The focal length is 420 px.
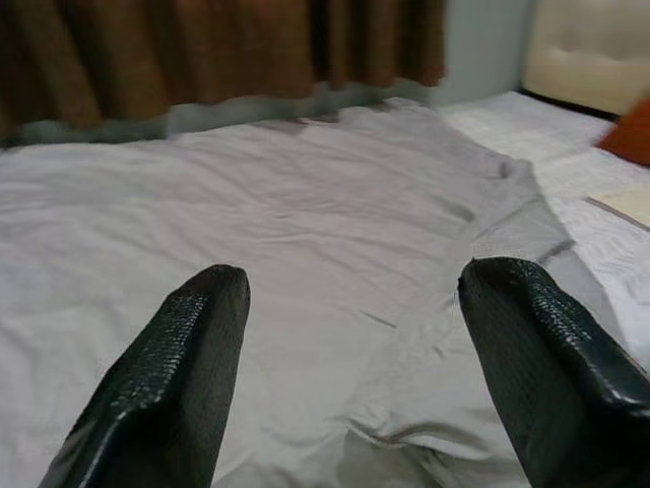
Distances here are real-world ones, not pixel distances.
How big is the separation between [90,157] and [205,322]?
1.048 m

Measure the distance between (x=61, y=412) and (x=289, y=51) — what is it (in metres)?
0.851

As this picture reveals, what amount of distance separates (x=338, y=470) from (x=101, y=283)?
0.420 meters

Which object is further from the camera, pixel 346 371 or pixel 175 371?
pixel 346 371

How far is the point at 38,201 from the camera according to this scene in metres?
0.810

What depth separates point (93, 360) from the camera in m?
0.468

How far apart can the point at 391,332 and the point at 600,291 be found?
11.00 inches

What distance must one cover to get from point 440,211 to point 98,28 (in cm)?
82.4

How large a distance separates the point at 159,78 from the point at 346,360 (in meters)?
0.850

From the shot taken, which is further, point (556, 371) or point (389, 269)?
point (389, 269)

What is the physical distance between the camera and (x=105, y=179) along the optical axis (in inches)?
34.58

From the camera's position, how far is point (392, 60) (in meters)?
1.109

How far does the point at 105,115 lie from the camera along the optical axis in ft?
3.259

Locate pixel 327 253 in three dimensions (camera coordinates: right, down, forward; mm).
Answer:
(-1, 18, 647)

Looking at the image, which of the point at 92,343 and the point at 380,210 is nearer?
the point at 92,343

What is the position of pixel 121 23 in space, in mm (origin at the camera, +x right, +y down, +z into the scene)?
(-449, -473, 880)

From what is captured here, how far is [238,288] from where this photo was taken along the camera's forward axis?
9.4 cm

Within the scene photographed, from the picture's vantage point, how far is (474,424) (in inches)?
14.98

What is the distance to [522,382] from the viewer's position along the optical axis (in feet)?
0.238

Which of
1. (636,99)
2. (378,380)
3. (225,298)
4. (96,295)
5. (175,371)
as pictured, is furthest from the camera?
(636,99)

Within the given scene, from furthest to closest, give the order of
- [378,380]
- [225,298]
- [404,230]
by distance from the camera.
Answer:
[404,230] → [378,380] → [225,298]

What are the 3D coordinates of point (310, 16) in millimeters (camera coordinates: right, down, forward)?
(-43, -537, 970)

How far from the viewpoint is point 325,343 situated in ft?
1.614
